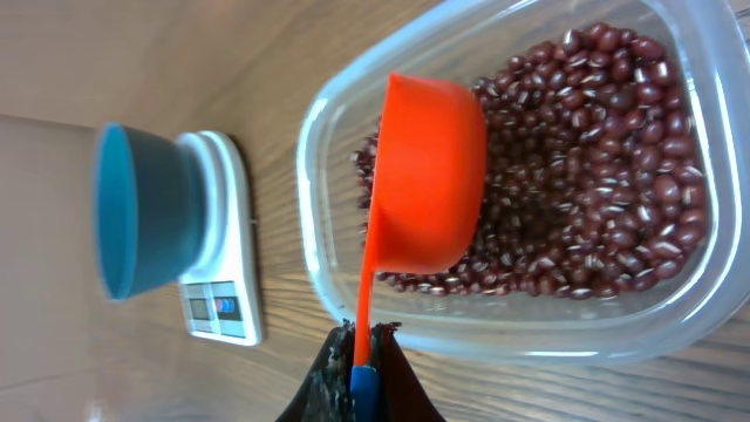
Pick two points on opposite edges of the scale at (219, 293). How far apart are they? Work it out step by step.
Real span ≈ 21.1 cm
Opposite edges: (205, 132), (223, 340)
Apparent span = √((223 - 205)² + (340 - 132)²) = 209 px
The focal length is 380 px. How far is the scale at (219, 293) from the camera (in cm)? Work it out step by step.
Depth = focal length × real span / apparent span = 380 × 21.1 / 209 = 38.4 cm
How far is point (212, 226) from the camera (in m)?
0.353
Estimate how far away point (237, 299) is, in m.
0.355
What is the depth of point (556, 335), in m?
0.109
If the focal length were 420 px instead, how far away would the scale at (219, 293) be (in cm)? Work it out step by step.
Depth = focal length × real span / apparent span = 420 × 21.1 / 209 = 42.4 cm
